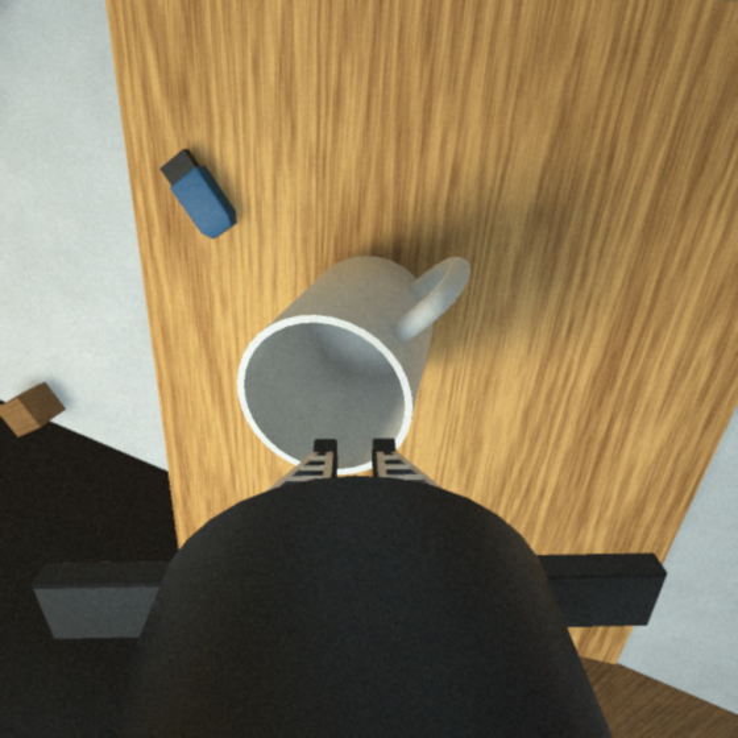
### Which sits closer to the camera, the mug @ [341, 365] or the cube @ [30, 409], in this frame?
the mug

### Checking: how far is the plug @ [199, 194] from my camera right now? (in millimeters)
283 millimeters

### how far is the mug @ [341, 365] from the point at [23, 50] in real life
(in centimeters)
25.2 centimeters

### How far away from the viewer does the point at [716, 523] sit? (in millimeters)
323 millimeters

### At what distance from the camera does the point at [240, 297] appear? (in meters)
0.318 meters

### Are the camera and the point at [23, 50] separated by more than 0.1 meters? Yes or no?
yes

